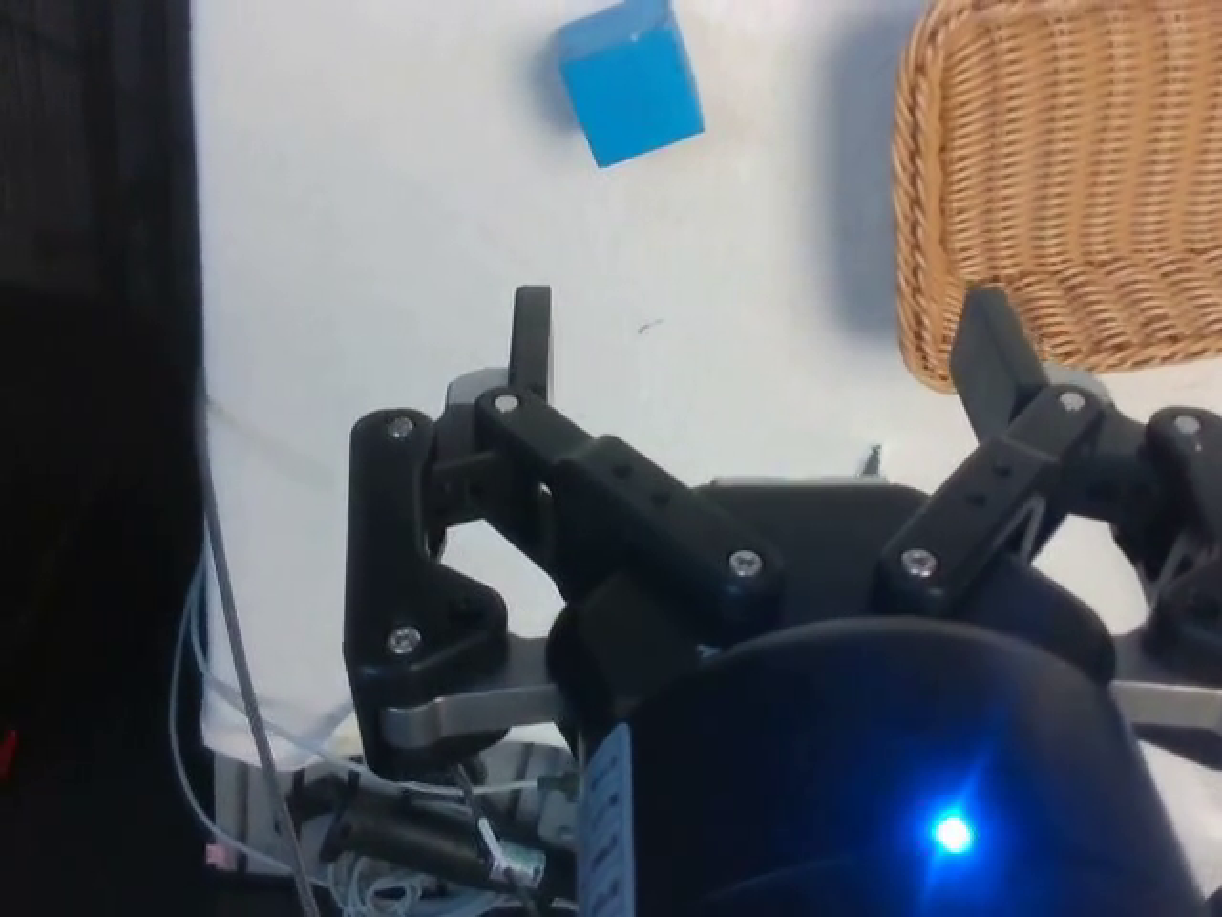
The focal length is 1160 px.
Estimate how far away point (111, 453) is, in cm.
138.8
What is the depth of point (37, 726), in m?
1.00
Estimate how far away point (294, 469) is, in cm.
68.0
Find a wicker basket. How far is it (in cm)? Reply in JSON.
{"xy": [1058, 148], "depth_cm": 54.2}
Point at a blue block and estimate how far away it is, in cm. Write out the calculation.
Location: (625, 67)
Edge pixels: (570, 98), (687, 59)
Size in pixels = √((687 - 570)² + (98 - 59)²) = 123 px
Physical size ≈ 5.1 cm
Distance from the camera = focal length × physical size / size in pixels = 1160 × 5.1 / 123 = 48.1 cm
